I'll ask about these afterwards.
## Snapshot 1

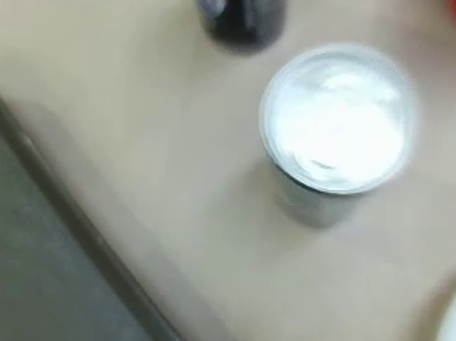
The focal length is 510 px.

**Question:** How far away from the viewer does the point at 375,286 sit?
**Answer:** 26.5 centimetres.

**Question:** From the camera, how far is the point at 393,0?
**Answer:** 30.0 centimetres.

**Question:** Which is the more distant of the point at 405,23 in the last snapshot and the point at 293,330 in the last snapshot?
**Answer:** The point at 405,23 in the last snapshot.

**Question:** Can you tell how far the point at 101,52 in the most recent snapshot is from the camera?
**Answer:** 27.9 centimetres.

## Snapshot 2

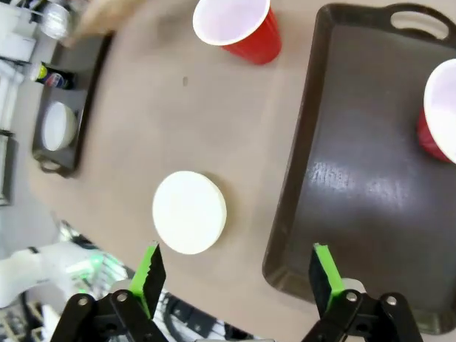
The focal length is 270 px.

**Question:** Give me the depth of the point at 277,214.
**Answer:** 31.3 centimetres.

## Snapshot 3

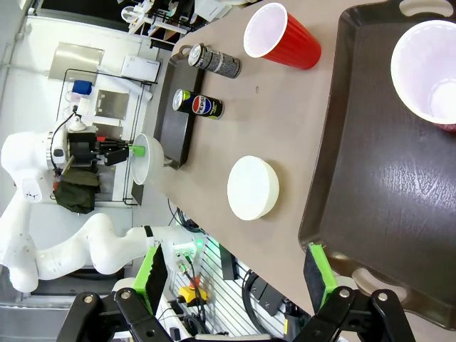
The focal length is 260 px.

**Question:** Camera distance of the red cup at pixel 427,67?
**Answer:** 20.2 centimetres.

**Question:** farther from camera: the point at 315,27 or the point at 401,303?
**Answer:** The point at 315,27.

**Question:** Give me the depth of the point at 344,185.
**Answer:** 34.1 centimetres.

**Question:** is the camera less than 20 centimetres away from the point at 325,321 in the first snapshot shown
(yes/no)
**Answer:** No.

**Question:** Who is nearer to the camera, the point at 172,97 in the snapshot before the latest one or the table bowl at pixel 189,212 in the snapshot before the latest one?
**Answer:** The table bowl at pixel 189,212 in the snapshot before the latest one.

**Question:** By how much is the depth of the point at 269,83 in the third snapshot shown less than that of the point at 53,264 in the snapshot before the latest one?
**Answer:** 14.4 centimetres.

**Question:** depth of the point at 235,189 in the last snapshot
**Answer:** 47.8 centimetres.

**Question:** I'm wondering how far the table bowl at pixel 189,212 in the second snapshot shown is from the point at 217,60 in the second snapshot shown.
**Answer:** 23.3 centimetres.

